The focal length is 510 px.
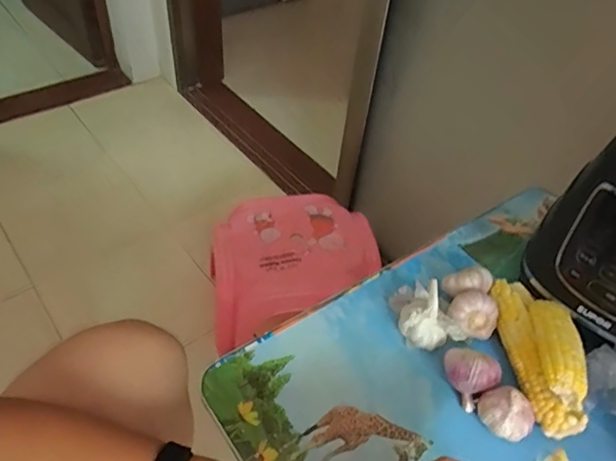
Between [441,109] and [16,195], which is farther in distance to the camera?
[16,195]

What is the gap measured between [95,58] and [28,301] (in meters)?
1.09

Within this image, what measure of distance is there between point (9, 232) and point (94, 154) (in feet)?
1.16

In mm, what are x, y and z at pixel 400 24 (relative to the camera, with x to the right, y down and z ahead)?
(174, -387, 952)

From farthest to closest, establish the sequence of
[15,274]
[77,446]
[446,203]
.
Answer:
[15,274], [446,203], [77,446]

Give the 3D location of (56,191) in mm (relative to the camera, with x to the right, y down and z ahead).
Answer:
(-751, -116, 1512)

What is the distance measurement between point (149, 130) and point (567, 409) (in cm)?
146.9

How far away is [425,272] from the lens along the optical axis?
0.65m

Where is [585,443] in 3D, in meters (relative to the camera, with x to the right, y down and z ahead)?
(0.279, 0.214, 0.509)

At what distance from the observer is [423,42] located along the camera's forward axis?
38.82 inches

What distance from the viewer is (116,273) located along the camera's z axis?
143.2 centimetres

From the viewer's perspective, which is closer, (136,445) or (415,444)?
(136,445)

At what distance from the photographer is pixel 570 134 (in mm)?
1044

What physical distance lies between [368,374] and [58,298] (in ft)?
3.63

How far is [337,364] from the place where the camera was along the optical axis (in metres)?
0.55

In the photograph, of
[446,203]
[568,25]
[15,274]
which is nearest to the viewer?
[568,25]

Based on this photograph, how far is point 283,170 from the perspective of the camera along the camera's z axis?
64.77 inches

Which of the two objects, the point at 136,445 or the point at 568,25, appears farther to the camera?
the point at 568,25

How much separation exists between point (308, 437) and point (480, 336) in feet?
0.74

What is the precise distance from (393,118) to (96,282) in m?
0.93

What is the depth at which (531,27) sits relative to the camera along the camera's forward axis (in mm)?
973

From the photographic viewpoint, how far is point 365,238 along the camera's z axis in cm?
104.8

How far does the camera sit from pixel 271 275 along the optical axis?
0.95 meters
